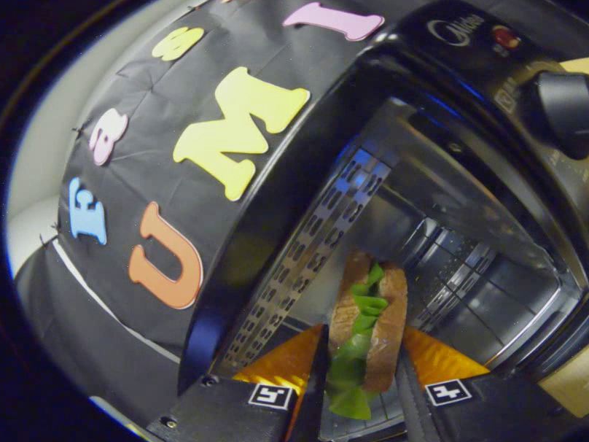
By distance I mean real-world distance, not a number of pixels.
Euclidean pixel (229, 124)–pixel (179, 208) = 0.284m.
Euclidean pixel (265, 102)–pixel (229, 203) = 0.301m.
Euclidean pixel (289, 74)–pixel (200, 98) = 0.267m.
camera range to pixel (265, 102) = 0.523m.
pixel (200, 98) distance to camera = 0.555m.
estimated depth of pixel (179, 208) = 0.601m.
range to pixel (229, 124) = 0.551m.
